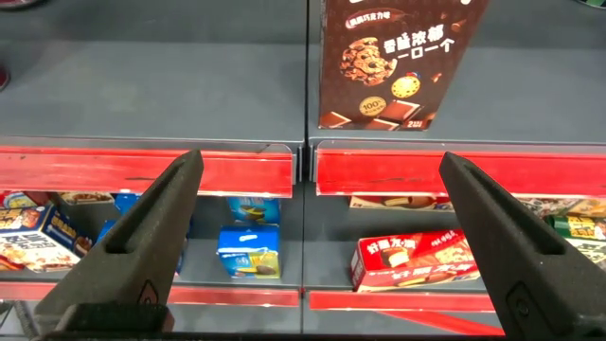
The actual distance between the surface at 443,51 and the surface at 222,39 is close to 23.5 cm.
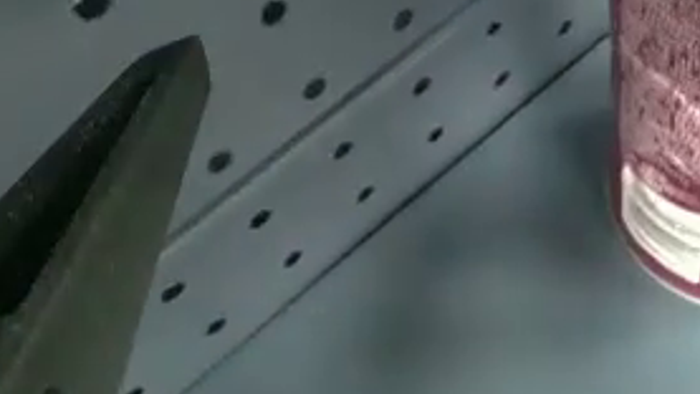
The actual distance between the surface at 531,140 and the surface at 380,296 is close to 6.3 cm.
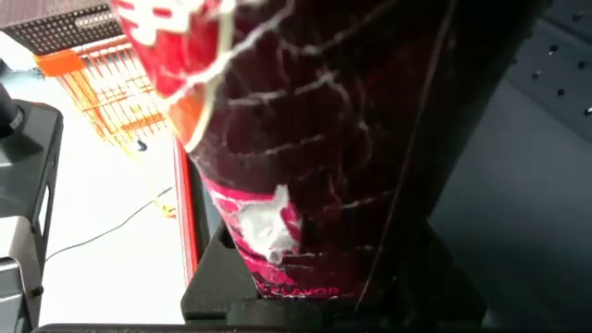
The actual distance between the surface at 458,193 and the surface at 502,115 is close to 11.0 cm.
